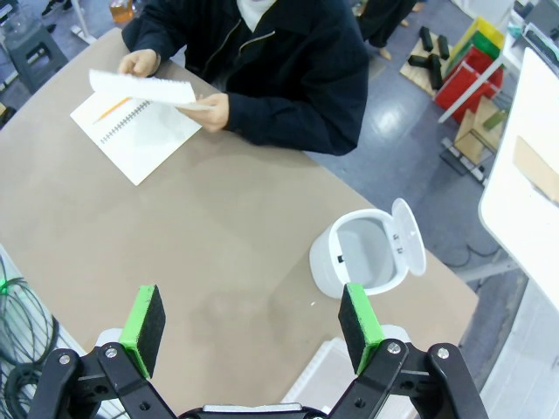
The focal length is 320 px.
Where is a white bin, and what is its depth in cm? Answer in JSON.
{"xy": [371, 248], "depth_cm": 59.3}
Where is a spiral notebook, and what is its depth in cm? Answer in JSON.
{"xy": [142, 131], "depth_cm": 62.7}
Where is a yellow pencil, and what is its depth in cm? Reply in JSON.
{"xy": [98, 120], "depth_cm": 62.0}
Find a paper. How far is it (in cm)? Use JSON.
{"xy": [177, 93], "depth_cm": 50.5}
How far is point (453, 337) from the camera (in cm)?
59.5
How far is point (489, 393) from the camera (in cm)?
128.6
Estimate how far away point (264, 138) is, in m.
0.607
